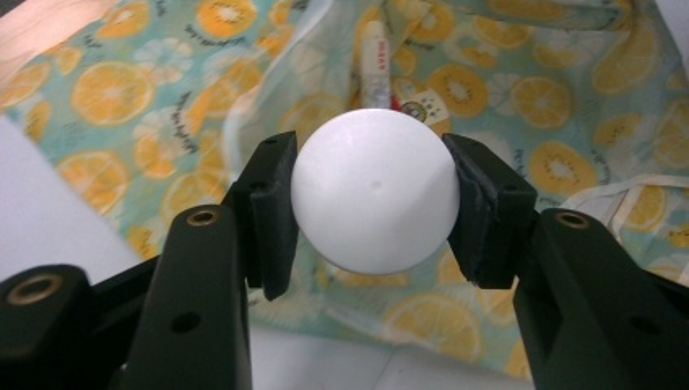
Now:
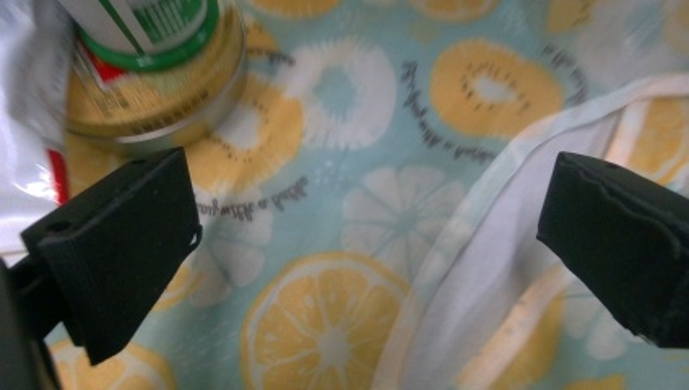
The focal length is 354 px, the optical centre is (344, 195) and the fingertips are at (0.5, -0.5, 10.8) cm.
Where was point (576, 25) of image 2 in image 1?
[608, 143]
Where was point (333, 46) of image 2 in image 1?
[481, 135]
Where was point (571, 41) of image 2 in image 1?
[605, 151]
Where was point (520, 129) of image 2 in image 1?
[573, 193]
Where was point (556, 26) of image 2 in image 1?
[598, 141]
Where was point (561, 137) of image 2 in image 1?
[595, 199]
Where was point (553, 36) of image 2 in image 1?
[596, 146]
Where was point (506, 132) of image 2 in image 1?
[566, 193]
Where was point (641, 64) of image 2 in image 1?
[640, 168]
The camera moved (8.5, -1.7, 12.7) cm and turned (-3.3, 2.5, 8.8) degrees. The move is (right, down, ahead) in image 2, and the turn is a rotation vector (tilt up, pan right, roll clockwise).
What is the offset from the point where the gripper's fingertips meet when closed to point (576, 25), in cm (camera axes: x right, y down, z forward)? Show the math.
Same point in image 1: (608, 143)
Lens distortion: small
Corrected for the turn = (608, 143) rotated by (3.3, -2.5, -8.8) degrees = (576, 86)
Parallax in y = 86 - 25 = 61 px
Pixels from centre = 86 - 195 = -109 px
Depth = (focal length * move down - pixels from centre * move ahead) / parallax = (354 * (-1.7) - (-109) * 12.7) / 61 = (-601.8 - (-1384.3)) / 61 = 782.5 / 61 = 12.8 cm
Right of the camera = (x - centre x) * depth / focal length = (576 - 344) * 12.8 / 354 = 8.4 cm
Down from the camera = (y - centre y) * depth / focal length = (25 - 195) * 12.8 / 354 = -6.1 cm
From the fingertips = (right, down, depth) - fingertips = (8.4, -6.1, 12.8) - (0.5, -0.5, 10.8) = (7.9, -5.6, 2.0) cm
Is that point where the fingertips would close? no
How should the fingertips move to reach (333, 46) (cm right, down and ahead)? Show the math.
Same point in image 1: (481, 135)
Lens distortion: small
Corrected for the turn = (481, 135) rotated by (3.3, -2.5, -8.8) degrees = (453, 96)
Parallax in x = 453 - 333 = 120 px
Pixels from centre = 453 - 344 = 109 px
Depth = (focal length * move right - pixels from centre * move ahead) / parallax = (354 * 8.5 - 109 * 12.7) / 120 = (3009 - 1384.3) / 120 = 1624.7 / 120 = 13.5 cm
Right of the camera = (x - centre x) * depth / focal length = (333 - 344) * 13.5 / 354 = -0.4 cm
Down from the camera = (y - centre y) * depth / focal length = (46 - 195) * 13.5 / 354 = -5.7 cm
From the fingertips = (right, down, depth) - fingertips = (-0.4, -5.7, 13.5) - (0.5, -0.5, 10.8) = (-0.9, -5.2, 2.7) cm
Is that point where the fingertips would close? no
